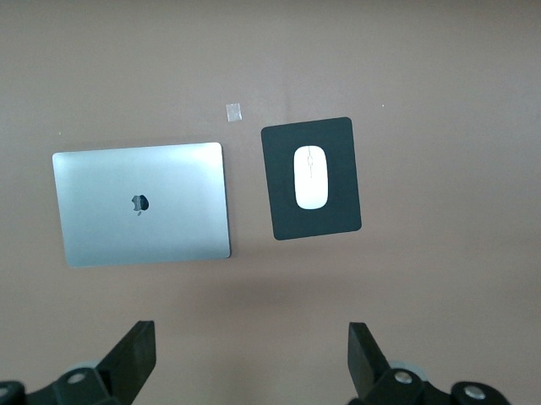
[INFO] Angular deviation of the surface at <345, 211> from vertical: 90°
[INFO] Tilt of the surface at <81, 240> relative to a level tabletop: 1°
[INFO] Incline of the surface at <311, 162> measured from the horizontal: 0°
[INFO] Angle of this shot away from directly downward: 6°
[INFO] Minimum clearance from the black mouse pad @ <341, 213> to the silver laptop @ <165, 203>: 7 cm
